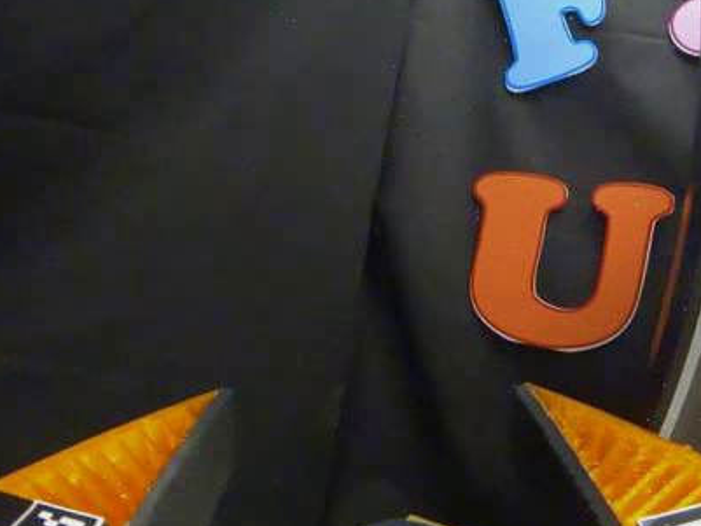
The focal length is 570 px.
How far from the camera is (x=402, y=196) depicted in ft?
3.048

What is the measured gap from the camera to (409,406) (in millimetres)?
941

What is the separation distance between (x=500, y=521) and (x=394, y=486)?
203 mm

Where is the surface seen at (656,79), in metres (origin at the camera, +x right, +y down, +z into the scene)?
(0.486, -0.308, 0.740)

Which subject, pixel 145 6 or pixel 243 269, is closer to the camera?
pixel 145 6

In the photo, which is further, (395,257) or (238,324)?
(395,257)

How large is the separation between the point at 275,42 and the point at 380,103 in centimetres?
25.0

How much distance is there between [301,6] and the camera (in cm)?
74.2

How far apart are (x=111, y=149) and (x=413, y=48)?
1.965 ft

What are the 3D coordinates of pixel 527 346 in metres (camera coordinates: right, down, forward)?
(0.270, 0.157, 0.836)

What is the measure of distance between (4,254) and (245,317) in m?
0.352

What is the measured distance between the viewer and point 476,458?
878 mm

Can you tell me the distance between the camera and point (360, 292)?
95.9 cm

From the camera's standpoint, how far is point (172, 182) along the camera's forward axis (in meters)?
0.669

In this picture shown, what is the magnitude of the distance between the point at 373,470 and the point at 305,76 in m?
0.783

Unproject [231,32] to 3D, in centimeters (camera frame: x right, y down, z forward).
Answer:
(-16.4, -34.1, 67.0)

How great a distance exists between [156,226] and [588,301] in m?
0.613

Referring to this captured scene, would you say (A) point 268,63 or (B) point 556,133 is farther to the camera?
(B) point 556,133

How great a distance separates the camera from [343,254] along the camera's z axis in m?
0.911

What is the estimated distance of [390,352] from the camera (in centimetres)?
95.1

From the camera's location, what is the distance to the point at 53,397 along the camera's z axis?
61.2cm
